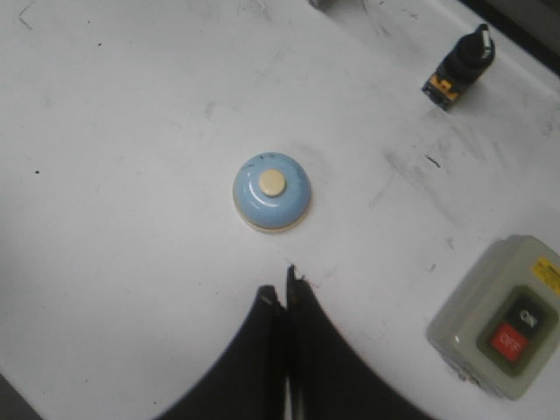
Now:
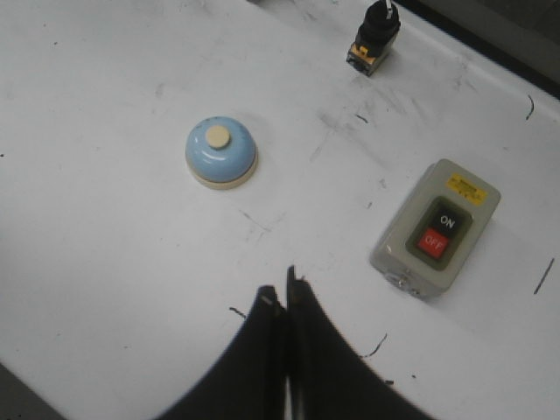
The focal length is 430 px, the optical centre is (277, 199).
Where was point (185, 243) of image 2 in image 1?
[224, 291]
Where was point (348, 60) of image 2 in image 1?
[424, 89]
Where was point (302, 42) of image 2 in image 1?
[373, 63]
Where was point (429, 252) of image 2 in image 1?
[503, 353]
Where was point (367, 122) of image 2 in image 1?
[438, 166]
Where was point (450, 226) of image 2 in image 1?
[531, 324]
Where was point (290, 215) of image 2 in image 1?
[341, 270]
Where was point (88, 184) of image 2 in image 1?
[125, 214]
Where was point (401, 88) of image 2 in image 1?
[483, 130]
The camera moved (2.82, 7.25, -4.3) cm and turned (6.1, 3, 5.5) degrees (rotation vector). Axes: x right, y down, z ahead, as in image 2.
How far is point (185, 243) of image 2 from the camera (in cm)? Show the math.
Match in image 1: (224, 291)
Lens distortion: small
With the camera's turn undone = (224, 291) rotated by (-6.1, -3, -5.5) degrees = (211, 347)
Shift in y = 347 − 243 = 104 px
Pixels from centre = 347 − 199 = 148 px
Depth = (focal length × move down − pixels from centre × move ahead) ÷ shift = (430 × 7.25 − 148 × (-4.3)) ÷ 104 = (3117.5 − (-636.4)) ÷ 104 = 3753.9 ÷ 104 = 36.1 cm
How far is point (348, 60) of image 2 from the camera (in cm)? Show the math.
Match in image 1: (424, 89)
Lens distortion: small
With the camera's turn undone = (424, 89) rotated by (-6.1, -3, -5.5) degrees = (388, 126)
Shift in y = 126 − 60 = 66 px
Pixels from centre = 126 − 199 = -73 px
Depth = (focal length × move down − pixels from centre × move ahead) ÷ shift = (430 × 7.25 − (-73) × (-4.3)) ÷ 66 = (3117.5 − 313.9) ÷ 66 = 2803.6 ÷ 66 = 42.5 cm
